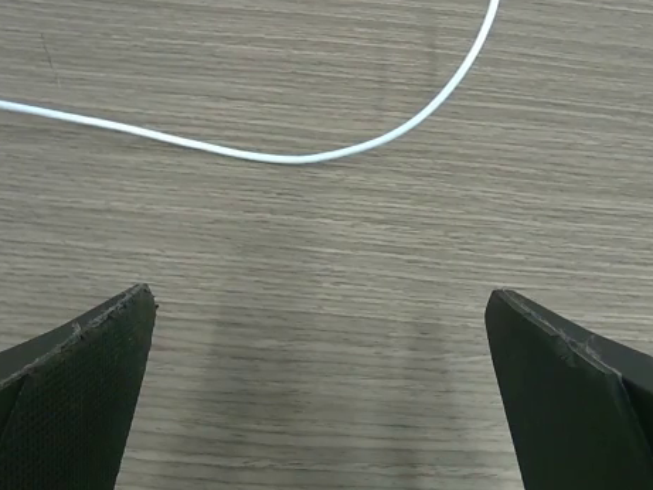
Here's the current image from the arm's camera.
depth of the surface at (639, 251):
22 centimetres
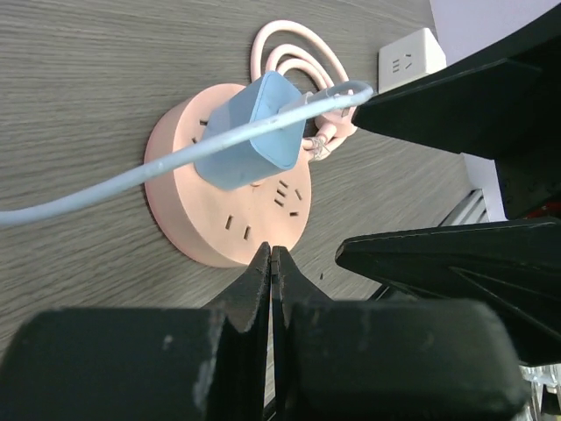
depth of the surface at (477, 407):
3 centimetres
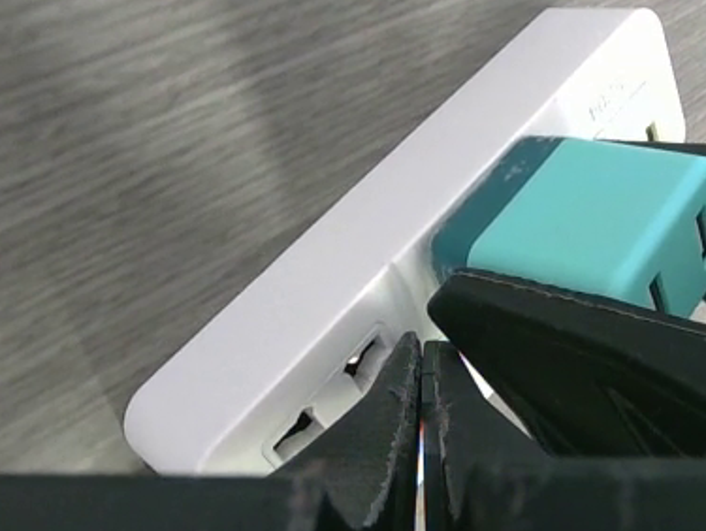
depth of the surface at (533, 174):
15 centimetres
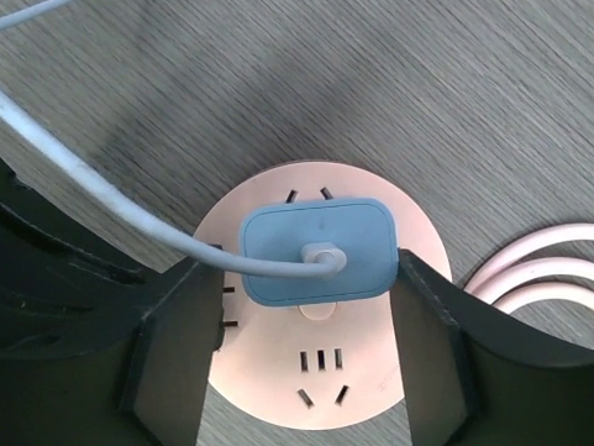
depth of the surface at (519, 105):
19 centimetres
